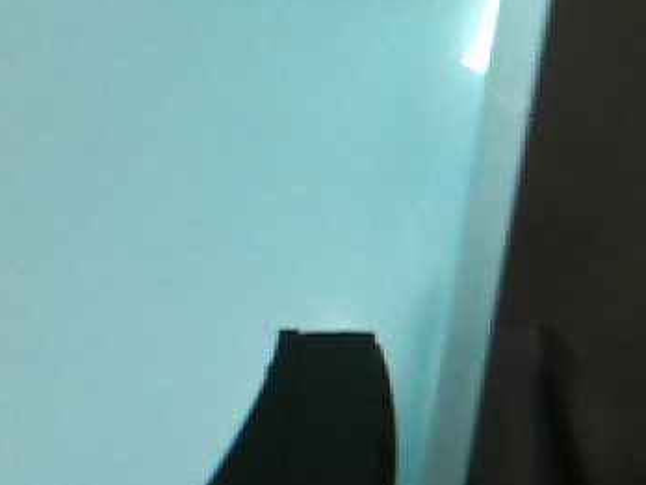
[request] How far off is the surface at x=581, y=212 from whoever took this picture? A rough figure will do.
[reply] Somewhere near 45 cm.
[request] Range to the surface at x=581, y=270? A rough figure will do.
[reply] Roughly 45 cm from the viewpoint.
[request] Under 43 cm from the camera, the surface at x=468, y=71? (yes/no)
[reply] Yes
[request] how far apart the surface at x=418, y=142 and the surface at x=581, y=270
A rough figure will do.
[reply] Roughly 28 cm.
[request] Are the camera and the surface at x=387, y=251 separated by more than 30 cm? (yes/no)
[reply] No
[request] Work out how far the surface at x=119, y=253 is from the surface at x=581, y=212. A rough figure will do.
[reply] 31 cm
[request] Depth to the surface at x=119, y=253, please. A rough figure will do.
[reply] Approximately 20 cm.
